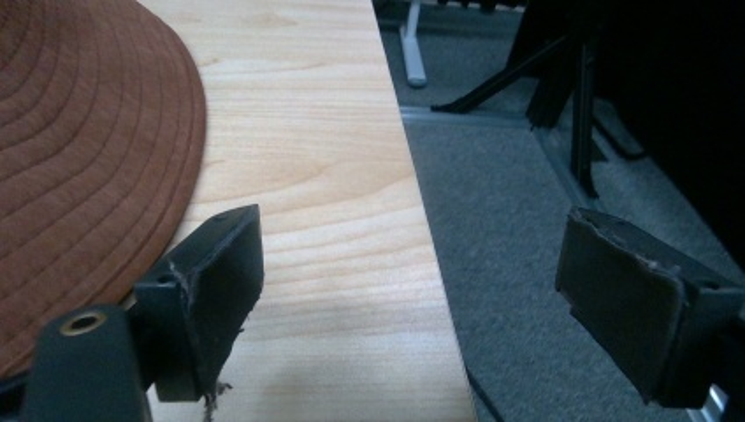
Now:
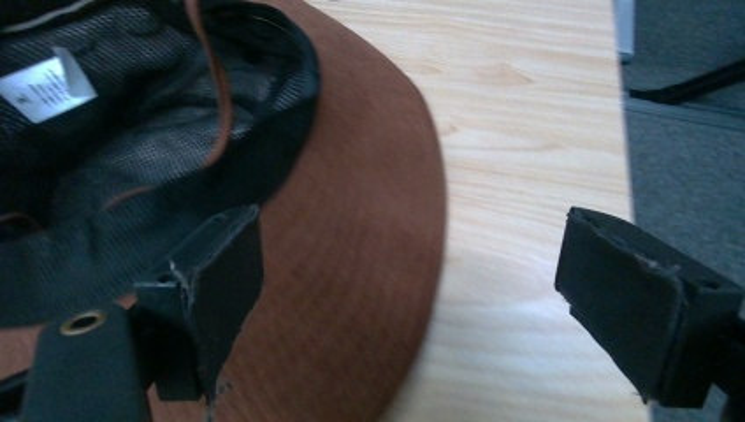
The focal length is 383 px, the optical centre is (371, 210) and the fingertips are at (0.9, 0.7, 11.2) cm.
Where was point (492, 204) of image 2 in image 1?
[259, 112]
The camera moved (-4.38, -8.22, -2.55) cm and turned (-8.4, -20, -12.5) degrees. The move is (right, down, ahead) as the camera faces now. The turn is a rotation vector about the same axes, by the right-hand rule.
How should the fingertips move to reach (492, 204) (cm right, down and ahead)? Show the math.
Same point in image 1: (259, 112)
Lens distortion: small
Without the rotation = (259, 112) rotated by (8.4, 20, 12.5) degrees = (423, 45)
Disparity in y = 45 - 204 = -159 px
Pixels from centre = 45 - 210 = -165 px
Depth = (focal length × move down - pixels from centre × move ahead) / disparity = (383 × (-8.22) - (-165) × (-2.55)) / (-159) = (-3148.26 - 420.75) / (-159) = -3569.01 / (-159) = 22.4 cm
Right of the camera = (x - centre x) × depth / focal length = (492 - 371) × 22.4 / 383 = 7.1 cm
Down from the camera = (y - centre y) × depth / focal length = (204 - 210) × 22.4 / 383 = -0.4 cm
From the fingertips = (right, down, depth) - fingertips = (7.1, -0.4, 22.4) - (0.9, 0.7, 11.2) = (6.2, -1.1, 11.2) cm
If I closed now, would that point be between the fingertips? no
